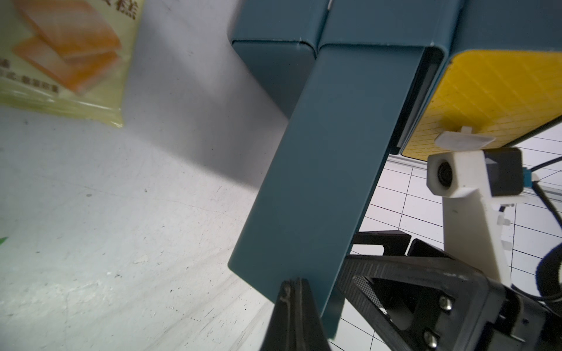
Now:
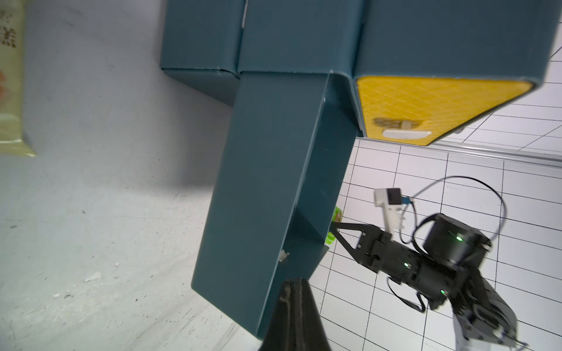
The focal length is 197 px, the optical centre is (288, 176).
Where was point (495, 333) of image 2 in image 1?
out of view
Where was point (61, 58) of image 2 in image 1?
[157, 36]
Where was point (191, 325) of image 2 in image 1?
[210, 326]
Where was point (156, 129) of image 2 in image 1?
[215, 118]
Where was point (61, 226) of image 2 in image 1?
[125, 202]
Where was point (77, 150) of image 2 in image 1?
[152, 127]
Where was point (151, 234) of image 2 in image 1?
[194, 223]
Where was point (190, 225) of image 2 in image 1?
[225, 221]
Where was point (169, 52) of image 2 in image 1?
[241, 45]
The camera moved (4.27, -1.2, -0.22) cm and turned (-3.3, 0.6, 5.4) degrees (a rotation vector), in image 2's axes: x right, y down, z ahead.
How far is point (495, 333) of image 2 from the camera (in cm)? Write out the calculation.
In image 1: out of view, so can't triangulate
Depth ≈ 25.2 cm
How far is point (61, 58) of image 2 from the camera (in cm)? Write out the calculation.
In image 1: (157, 36)
Lens distortion: small, but non-square pixels can throw off triangulation
Depth ≈ 10.8 cm
